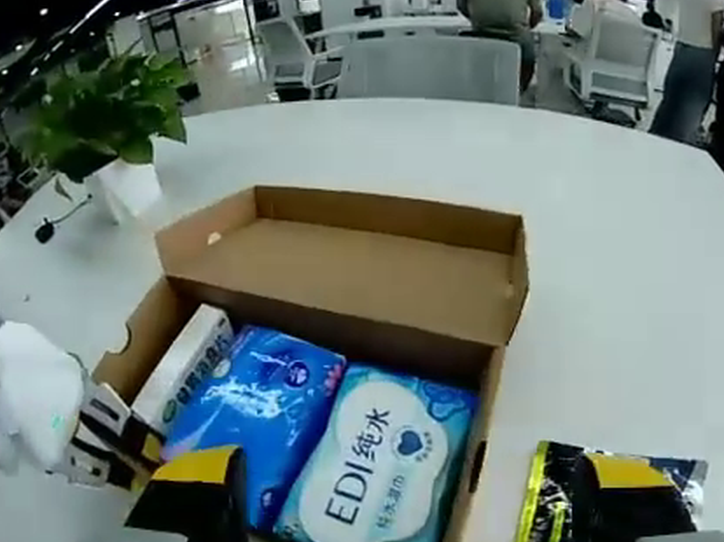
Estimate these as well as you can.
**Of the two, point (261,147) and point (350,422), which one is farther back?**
Point (261,147)

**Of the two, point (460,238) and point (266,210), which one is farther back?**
Point (266,210)

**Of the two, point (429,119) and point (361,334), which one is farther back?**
Point (429,119)

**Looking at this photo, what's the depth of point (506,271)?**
Approx. 29.4 cm

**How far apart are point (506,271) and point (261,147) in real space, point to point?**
Approx. 60.1 cm

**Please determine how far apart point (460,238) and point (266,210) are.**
Approx. 22.5 cm

